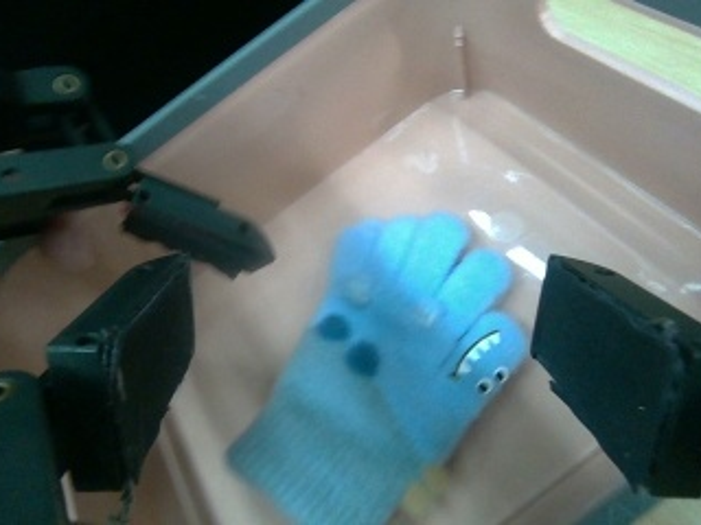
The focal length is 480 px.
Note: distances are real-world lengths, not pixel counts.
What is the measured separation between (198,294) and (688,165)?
0.221 metres

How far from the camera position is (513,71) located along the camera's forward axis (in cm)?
22.6

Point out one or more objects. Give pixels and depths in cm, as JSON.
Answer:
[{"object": "glove", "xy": [401, 362], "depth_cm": 18.0}]

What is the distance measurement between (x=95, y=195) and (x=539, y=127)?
0.201m

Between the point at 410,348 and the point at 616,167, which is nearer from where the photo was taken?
the point at 410,348

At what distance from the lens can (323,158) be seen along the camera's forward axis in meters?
0.248

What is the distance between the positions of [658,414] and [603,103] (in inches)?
6.39

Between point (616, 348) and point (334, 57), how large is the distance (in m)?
0.179

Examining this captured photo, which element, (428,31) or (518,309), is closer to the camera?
(518,309)

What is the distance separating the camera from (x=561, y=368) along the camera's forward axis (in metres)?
0.092

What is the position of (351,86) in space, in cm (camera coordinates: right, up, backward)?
(0.0, 8.5, -22.9)

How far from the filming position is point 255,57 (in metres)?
0.194

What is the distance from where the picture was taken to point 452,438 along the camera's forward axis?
17.0 centimetres

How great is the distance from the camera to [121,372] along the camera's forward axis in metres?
0.063

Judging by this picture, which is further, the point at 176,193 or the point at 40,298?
the point at 40,298

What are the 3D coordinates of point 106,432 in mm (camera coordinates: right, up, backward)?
(-33, -23, -63)

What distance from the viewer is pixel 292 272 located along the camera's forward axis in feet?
0.783

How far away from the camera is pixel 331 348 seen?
185 mm
